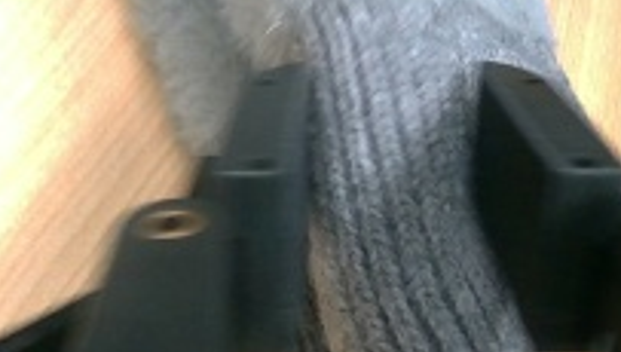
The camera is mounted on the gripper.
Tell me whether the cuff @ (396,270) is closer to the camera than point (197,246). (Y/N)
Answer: N
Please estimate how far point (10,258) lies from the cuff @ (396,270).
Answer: 8.5 cm
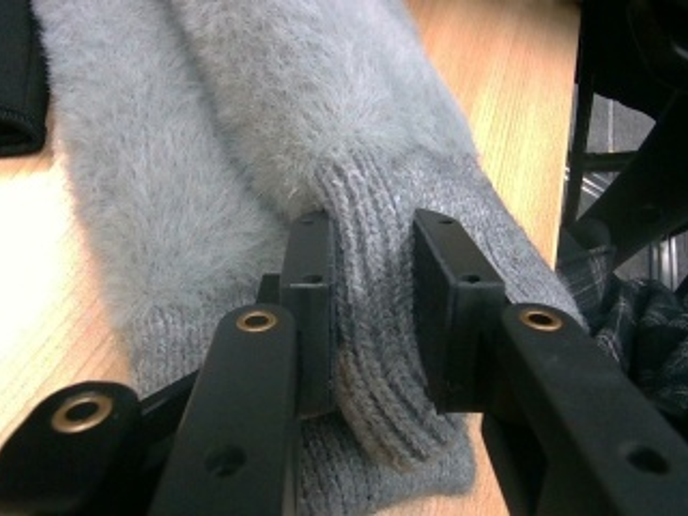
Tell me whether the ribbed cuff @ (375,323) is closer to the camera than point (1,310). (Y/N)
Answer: Y
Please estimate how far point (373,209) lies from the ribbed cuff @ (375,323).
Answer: 2.7 cm
